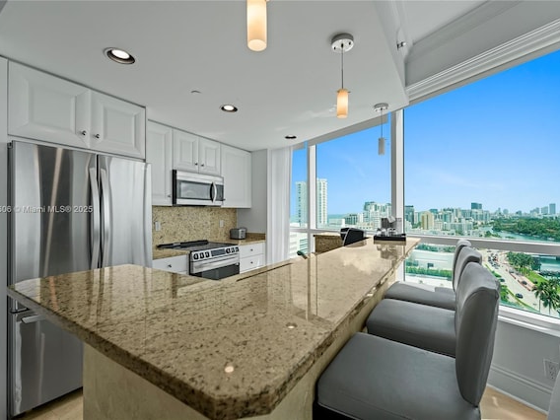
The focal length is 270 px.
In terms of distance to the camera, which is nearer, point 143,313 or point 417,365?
point 143,313

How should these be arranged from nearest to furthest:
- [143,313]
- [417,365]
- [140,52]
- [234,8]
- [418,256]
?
1. [143,313]
2. [417,365]
3. [234,8]
4. [140,52]
5. [418,256]

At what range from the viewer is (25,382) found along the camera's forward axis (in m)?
1.71

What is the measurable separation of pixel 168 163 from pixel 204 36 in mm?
1818

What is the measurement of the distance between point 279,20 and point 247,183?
3.00 metres

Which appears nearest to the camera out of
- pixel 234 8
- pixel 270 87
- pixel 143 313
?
pixel 143 313

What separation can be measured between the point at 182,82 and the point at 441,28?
214cm

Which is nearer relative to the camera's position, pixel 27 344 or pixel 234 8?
pixel 234 8

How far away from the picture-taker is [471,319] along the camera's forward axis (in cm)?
78

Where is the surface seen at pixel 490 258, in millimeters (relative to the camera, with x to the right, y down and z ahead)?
(1775, 412, 2241)

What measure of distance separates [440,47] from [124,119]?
2.79 meters

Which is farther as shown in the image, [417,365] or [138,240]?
[138,240]

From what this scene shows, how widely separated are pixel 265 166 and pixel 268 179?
224mm

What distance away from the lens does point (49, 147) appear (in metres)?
1.81

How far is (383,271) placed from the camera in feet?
3.58

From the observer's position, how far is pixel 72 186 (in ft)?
6.28

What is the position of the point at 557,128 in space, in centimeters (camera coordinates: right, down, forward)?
(202, -59, 193)

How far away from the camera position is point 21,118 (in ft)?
5.77

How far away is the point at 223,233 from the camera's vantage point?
4245 mm

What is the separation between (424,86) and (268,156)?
2325 mm

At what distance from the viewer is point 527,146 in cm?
209

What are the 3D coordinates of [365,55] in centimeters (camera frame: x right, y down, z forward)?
(55, -99, 171)

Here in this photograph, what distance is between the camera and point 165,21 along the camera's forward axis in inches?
55.4
